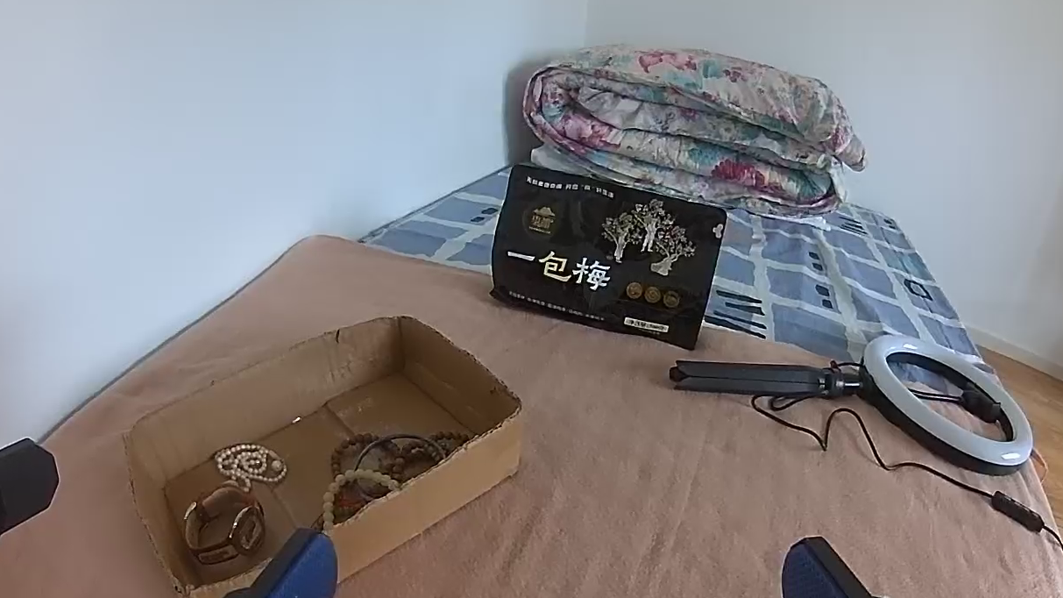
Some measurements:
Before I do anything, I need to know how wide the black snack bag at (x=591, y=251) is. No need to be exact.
I'd put it at 0.15 metres.
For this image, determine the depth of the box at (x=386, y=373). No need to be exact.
About 0.47 metres from the camera.
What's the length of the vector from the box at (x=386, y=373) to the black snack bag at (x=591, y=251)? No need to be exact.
About 0.25 metres.
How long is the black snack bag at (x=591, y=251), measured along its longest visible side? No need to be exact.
It measures roughly 0.23 metres.
